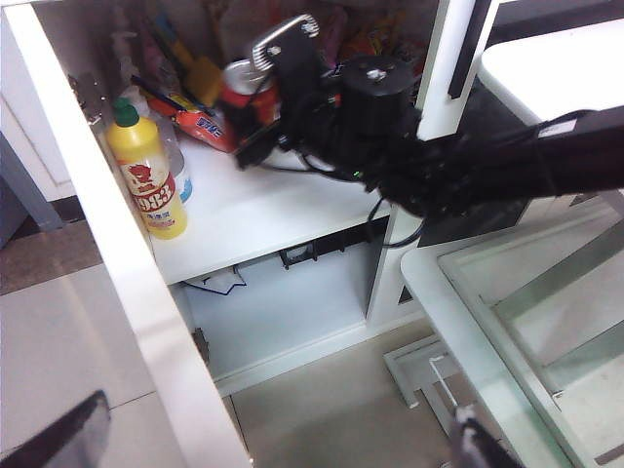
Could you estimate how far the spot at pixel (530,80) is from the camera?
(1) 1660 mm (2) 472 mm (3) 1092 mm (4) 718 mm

2

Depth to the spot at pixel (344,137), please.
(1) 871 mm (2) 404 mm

2

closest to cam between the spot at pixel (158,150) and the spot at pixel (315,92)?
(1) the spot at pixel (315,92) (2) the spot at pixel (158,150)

1

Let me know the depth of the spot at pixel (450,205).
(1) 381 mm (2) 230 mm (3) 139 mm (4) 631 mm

1

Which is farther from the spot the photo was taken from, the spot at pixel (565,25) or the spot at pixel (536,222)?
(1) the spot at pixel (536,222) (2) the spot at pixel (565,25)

1

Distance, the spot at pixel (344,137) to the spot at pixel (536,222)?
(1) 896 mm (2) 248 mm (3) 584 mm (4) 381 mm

3

